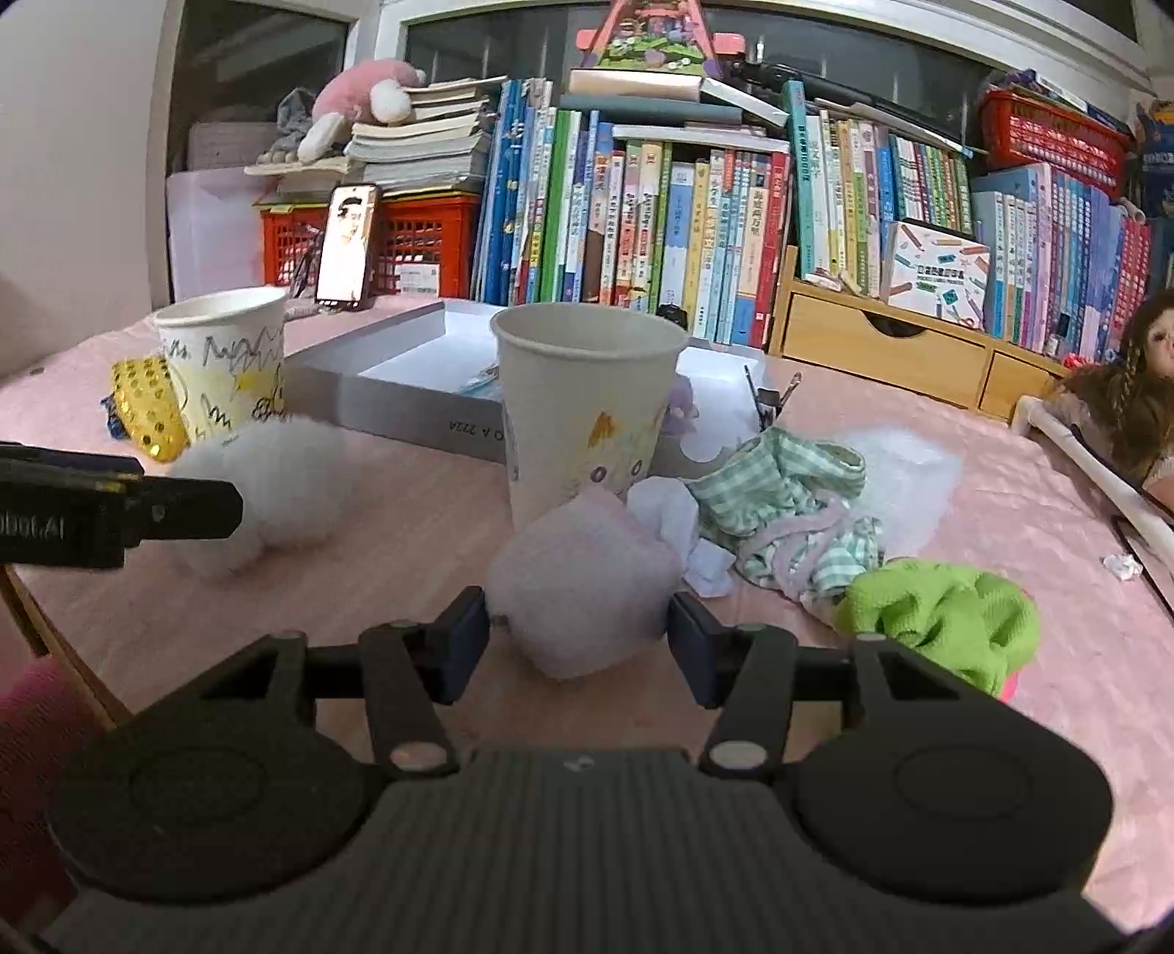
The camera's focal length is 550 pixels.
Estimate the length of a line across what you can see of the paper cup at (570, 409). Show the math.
Actual size ≈ 5.9 cm
Opposite edges: (505, 417), (666, 399)
Size in pixels = √((666 - 505)² + (417 - 399)²) = 162 px
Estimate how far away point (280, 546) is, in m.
0.192
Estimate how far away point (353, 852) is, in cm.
3.9
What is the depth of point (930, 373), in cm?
49.0
